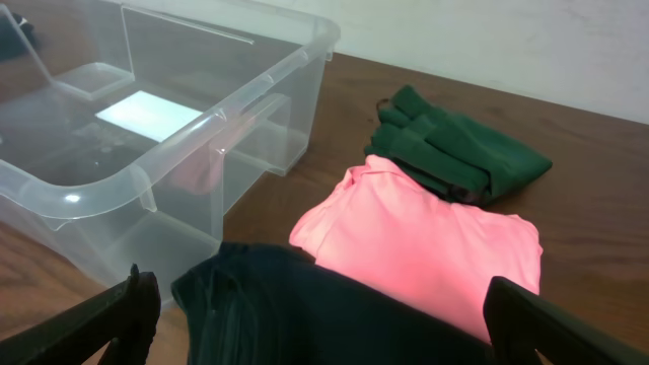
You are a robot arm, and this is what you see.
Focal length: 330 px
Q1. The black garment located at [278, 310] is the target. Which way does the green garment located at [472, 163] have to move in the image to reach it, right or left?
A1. left

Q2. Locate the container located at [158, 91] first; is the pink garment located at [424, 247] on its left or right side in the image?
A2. right

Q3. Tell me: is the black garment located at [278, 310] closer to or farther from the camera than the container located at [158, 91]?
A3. closer

